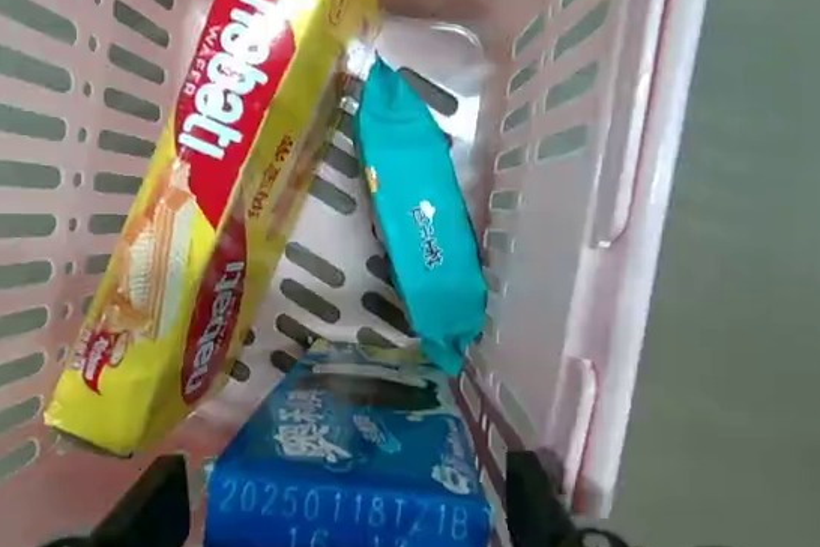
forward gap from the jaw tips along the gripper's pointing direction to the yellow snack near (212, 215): 1.9 in.
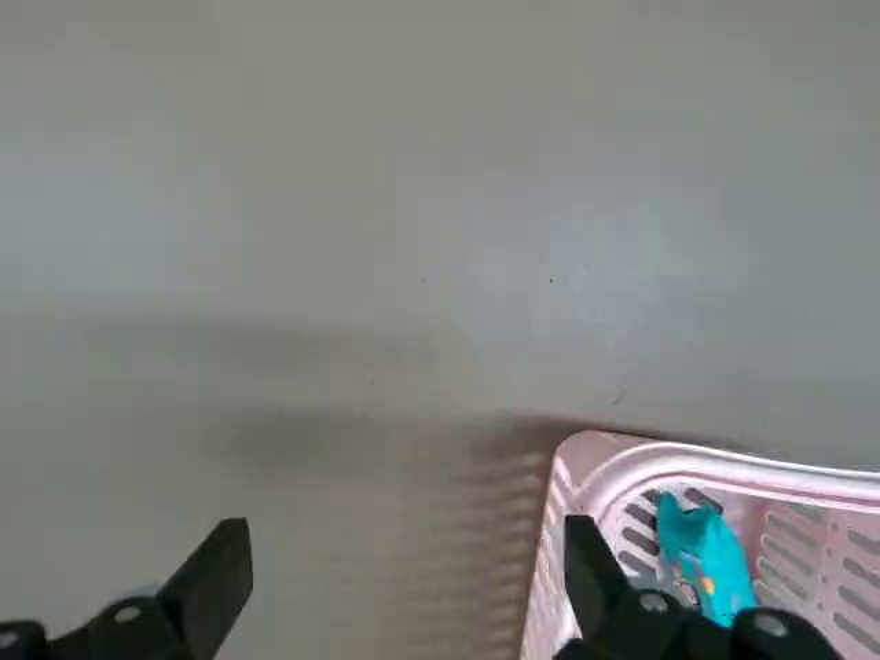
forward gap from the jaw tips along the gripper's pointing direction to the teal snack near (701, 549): 7.3 in.
